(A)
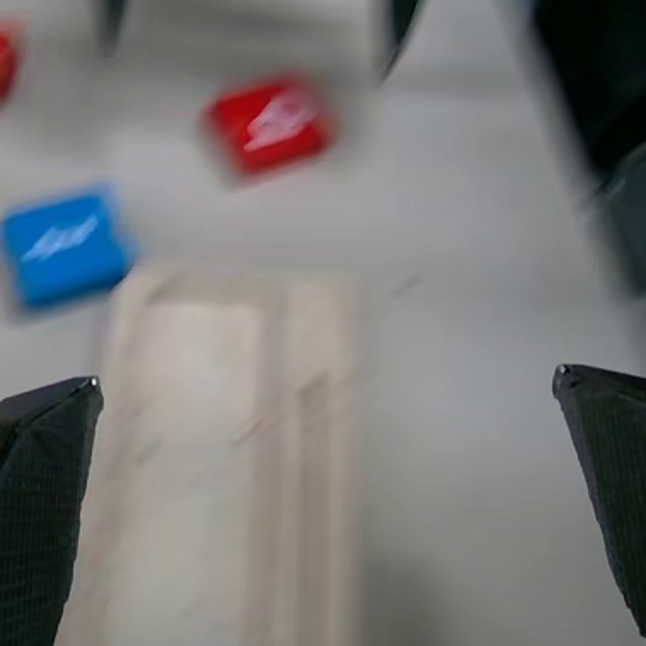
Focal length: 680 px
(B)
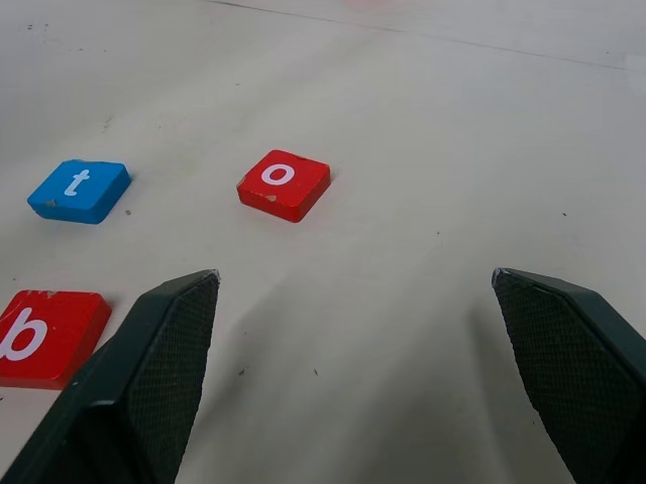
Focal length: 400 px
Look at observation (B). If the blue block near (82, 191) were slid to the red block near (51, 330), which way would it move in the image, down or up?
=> down
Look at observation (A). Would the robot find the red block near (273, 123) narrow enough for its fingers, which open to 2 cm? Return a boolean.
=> false
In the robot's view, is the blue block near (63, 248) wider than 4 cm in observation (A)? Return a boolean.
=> false
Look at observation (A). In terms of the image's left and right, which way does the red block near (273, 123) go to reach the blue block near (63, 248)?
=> left
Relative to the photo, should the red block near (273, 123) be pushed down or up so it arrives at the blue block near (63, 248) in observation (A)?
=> down
